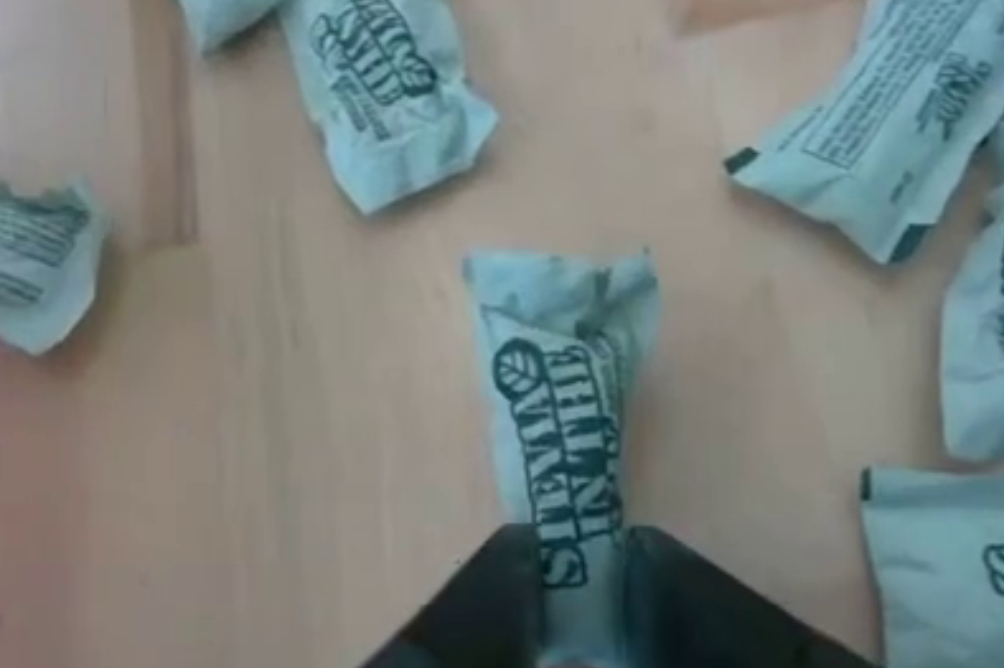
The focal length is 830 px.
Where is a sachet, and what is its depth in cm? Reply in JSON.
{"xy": [560, 336], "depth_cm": 10.2}
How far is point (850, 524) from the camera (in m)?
0.107
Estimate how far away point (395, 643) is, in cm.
7.2
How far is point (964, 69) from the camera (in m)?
0.119
